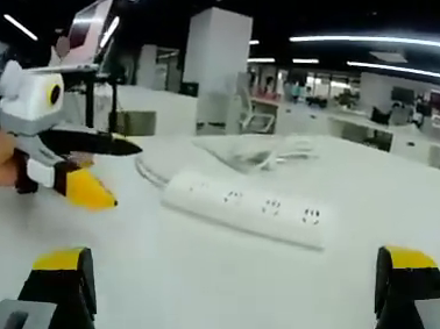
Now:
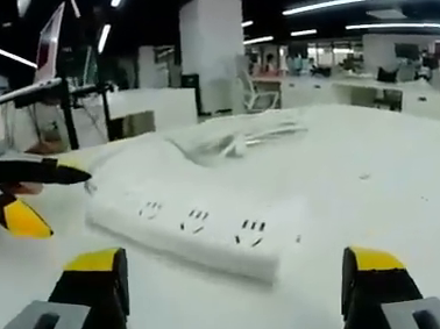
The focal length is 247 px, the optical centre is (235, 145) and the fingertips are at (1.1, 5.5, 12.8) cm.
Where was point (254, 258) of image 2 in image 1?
[313, 235]
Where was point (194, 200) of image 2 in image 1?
[263, 195]
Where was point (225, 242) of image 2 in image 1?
[295, 220]
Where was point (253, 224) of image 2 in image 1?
[311, 212]
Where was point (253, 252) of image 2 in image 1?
[313, 230]
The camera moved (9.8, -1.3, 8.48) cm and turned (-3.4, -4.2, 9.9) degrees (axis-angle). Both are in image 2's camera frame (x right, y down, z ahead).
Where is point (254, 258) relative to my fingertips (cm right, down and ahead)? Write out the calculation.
In image 1: (313, 235)
Lens distortion: too large to triangulate
Depth ≈ 14.0 cm
Right of the camera ≈ 1.2 cm
Down from the camera ≈ 7.0 cm
From the fingertips = (right, down, depth) - fingertips = (1.2, 7.0, 14.0) - (1.1, 5.5, 12.8) = (0.1, 1.5, 1.2) cm
Between the fingers? maybe
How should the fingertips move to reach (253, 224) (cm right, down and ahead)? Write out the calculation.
In image 1: (311, 212)
Lens distortion: too large to triangulate
Depth ≈ 16.2 cm
Right of the camera ≈ 1.2 cm
Down from the camera ≈ 5.4 cm
From the fingertips = (right, down, depth) - fingertips = (1.2, 5.4, 16.2) - (1.1, 5.5, 12.8) = (0.1, -0.1, 3.4) cm
Between the fingers? no
